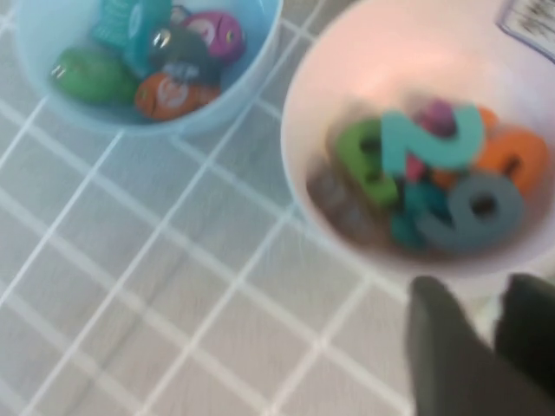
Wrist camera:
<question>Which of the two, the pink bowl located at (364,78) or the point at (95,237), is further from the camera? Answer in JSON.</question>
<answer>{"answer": "point at (95,237)"}</answer>
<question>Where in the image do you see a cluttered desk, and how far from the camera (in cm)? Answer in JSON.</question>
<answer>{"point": null, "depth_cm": null}</answer>
